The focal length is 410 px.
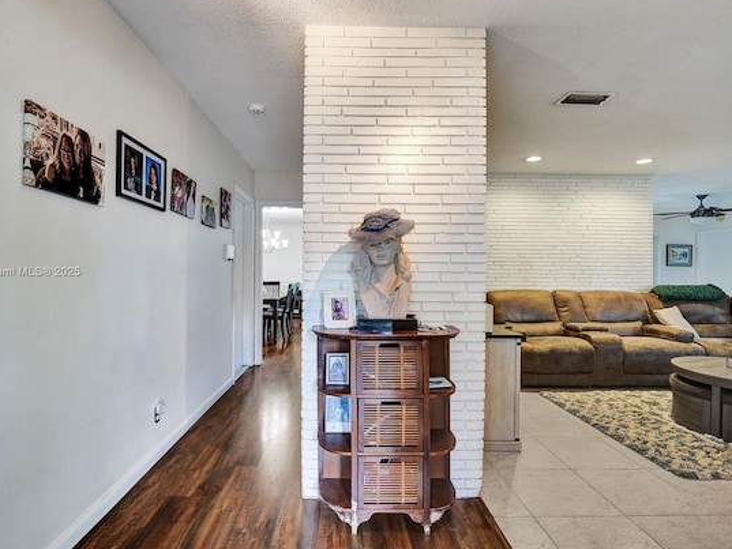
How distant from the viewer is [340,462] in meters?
2.21

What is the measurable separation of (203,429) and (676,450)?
3.35m

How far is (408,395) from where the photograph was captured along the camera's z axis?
1.92 m

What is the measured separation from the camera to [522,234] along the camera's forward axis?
5627mm

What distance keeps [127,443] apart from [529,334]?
4.15 meters

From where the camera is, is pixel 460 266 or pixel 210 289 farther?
pixel 210 289

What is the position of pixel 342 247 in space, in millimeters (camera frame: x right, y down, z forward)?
(-131, -149, 2249)

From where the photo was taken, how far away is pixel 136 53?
223 centimetres

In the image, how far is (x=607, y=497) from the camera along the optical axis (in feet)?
7.62

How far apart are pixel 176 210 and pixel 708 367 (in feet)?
13.7

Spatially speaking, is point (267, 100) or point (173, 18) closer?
point (173, 18)

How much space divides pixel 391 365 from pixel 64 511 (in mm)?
1545

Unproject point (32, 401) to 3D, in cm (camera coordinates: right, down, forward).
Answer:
(-128, 48, 151)

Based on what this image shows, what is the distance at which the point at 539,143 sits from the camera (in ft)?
14.2

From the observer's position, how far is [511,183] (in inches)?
221

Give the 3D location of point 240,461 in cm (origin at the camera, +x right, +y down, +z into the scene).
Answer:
(-82, 121, 264)

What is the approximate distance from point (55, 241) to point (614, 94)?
145 inches

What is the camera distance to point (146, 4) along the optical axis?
1.97 m

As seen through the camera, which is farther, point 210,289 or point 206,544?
point 210,289

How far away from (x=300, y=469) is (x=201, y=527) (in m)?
0.74

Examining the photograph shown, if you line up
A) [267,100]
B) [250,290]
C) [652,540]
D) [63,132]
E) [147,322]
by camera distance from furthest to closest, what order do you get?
[250,290] > [267,100] > [147,322] > [652,540] > [63,132]

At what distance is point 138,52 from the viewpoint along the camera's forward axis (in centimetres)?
225

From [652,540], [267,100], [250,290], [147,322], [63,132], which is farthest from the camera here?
[250,290]
